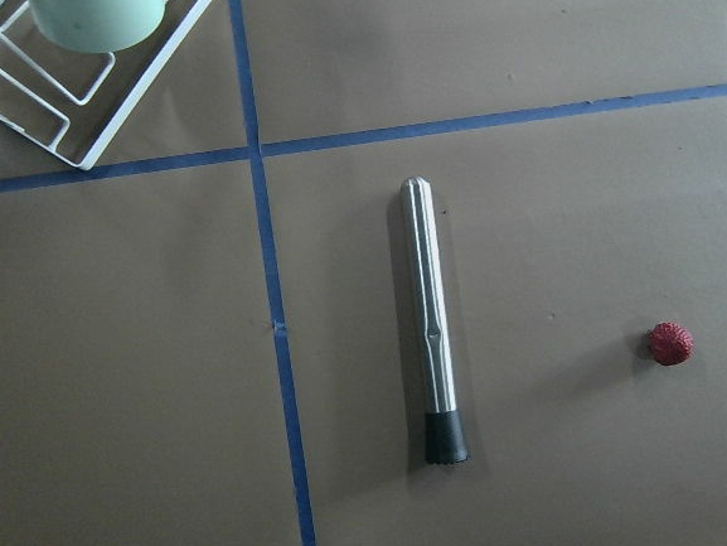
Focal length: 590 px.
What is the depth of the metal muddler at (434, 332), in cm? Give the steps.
Physical span ~ 20.6 cm
Endpoints: (420, 178), (447, 462)
Span in the image = sqrt((447 - 420)**2 + (462 - 178)**2) = 285 px
Distance = focal length * physical span / span in the image = 590 * 20.6 / 285 = 42.6 cm
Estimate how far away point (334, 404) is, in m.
0.432
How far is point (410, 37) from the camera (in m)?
0.464
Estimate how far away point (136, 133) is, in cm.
43.8
